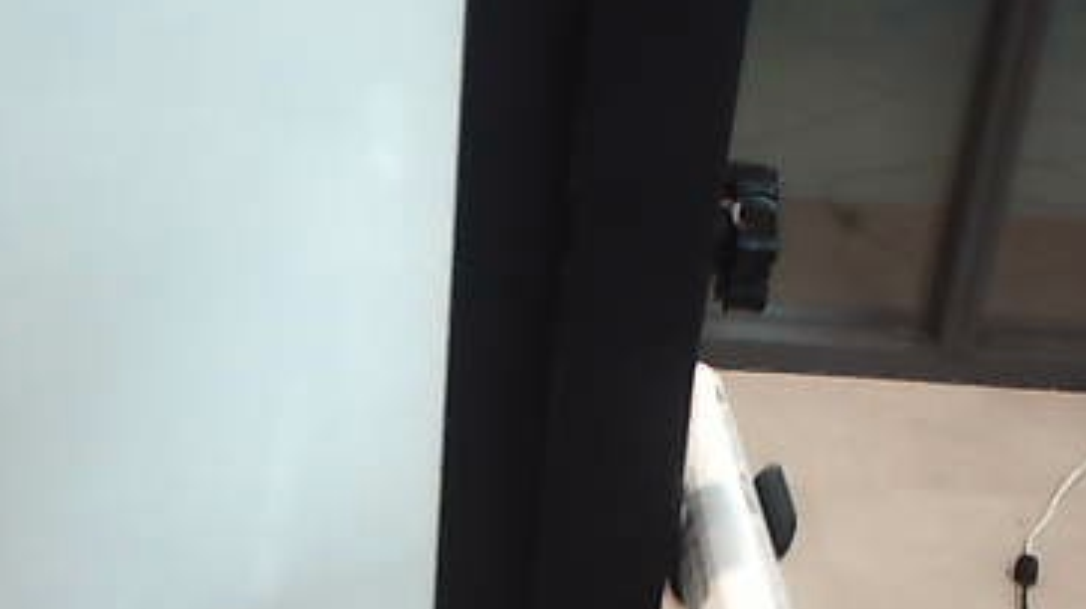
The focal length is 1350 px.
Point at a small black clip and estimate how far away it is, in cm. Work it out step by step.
Position in the image: (750, 237)
Opposite edges: (743, 313), (752, 164)
Apparent size = sqrt((752 - 743)^2 + (313 - 164)^2) = 149 px
Real size: about 2.2 cm
Distance = focal length * real size / apparent size = 1350 * 2.2 / 149 = 19.9 cm
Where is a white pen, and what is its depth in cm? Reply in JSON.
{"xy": [738, 601], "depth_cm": 18.9}
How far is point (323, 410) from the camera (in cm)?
20.9
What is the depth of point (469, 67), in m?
0.183
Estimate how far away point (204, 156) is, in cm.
19.0
